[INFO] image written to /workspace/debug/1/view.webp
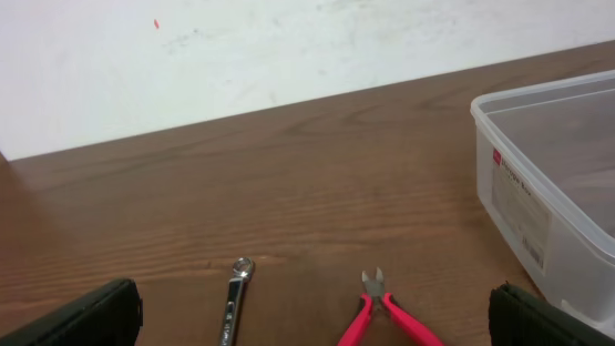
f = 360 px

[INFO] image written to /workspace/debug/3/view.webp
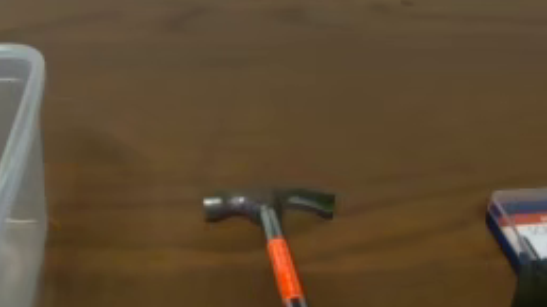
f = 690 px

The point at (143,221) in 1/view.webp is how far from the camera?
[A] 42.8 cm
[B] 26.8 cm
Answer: A
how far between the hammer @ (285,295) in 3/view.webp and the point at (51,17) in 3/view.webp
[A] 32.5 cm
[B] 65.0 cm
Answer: A
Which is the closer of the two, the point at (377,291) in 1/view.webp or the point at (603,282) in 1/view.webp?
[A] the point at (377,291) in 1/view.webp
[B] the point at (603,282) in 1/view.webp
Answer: B
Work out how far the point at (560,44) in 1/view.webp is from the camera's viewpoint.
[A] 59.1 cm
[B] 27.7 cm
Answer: A
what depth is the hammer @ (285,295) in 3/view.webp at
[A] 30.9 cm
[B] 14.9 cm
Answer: A
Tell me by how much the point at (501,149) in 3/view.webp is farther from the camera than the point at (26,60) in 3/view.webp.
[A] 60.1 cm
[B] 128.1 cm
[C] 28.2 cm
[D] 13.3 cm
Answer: D
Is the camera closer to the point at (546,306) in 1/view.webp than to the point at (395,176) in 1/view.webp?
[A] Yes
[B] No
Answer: A
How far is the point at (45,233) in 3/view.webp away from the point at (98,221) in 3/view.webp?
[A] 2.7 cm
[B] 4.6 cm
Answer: A
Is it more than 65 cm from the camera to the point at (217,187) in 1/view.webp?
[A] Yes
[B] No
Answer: B
